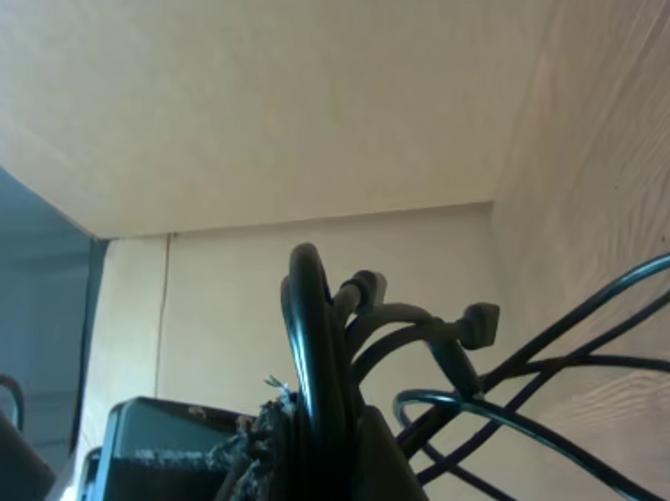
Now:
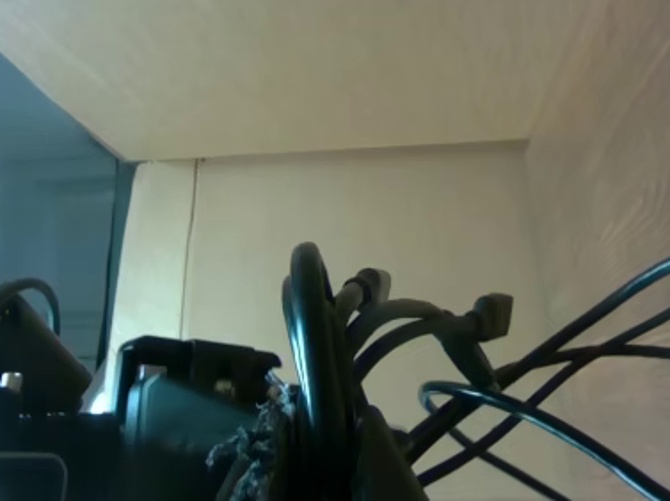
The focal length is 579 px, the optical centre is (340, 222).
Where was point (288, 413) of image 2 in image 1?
on the gripper
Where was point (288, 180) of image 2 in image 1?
[261, 251]
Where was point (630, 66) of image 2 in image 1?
[574, 133]
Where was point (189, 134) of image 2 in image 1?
[159, 210]
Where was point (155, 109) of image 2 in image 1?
[125, 187]
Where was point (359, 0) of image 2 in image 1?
[318, 80]
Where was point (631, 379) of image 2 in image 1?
[605, 437]
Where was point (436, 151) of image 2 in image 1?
[404, 217]
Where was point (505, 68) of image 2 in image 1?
[463, 136]
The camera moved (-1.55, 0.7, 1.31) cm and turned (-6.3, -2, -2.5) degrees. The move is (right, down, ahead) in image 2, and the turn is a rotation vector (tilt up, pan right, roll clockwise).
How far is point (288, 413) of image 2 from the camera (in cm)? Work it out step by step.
Match in image 1: it moves with the camera, so can't triangulate
Depth by eye ≈ 9.1 cm
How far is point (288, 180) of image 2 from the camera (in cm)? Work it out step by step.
Match in image 1: (261, 251)
Lens distortion: small
Corrected for the turn = (261, 251) rotated by (6.3, 2, 2.5) degrees = (282, 184)
Shift in x = 282 - 288 = -6 px, too small to triangulate
Depth by eye ≈ 121.5 cm
